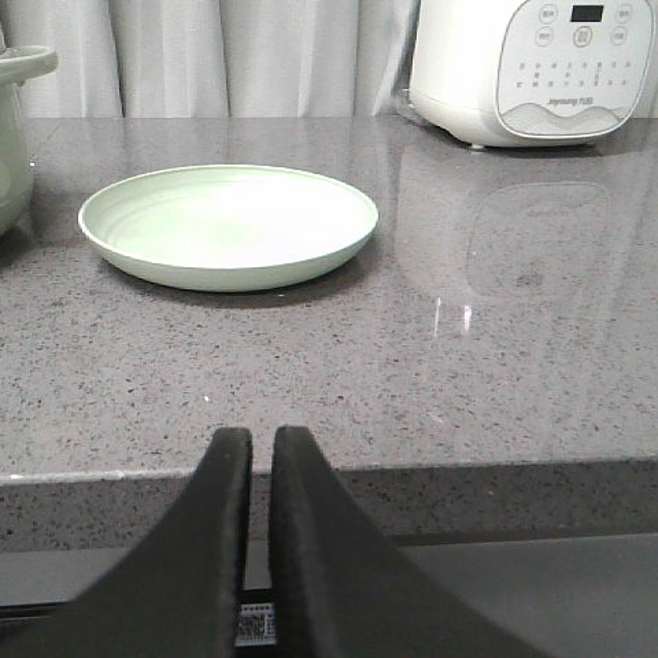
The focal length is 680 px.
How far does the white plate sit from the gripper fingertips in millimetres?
380 millimeters away.

